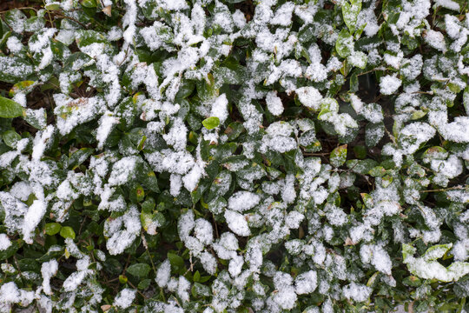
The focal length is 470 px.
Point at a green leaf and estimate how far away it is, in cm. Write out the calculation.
Position in the image: (344, 43)
Edge pixels: (344, 56), (345, 29)
Size in pixels = √((345 − 344)² + (56 − 29)²) = 27 px
Actual size ≈ 3.4 cm
Distance = focal length × actual size ÷ size in pixels = 470 × 3.4 ÷ 27 = 59.2 cm
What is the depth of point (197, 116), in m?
0.587
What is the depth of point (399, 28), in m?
0.584
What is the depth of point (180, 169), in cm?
56.8
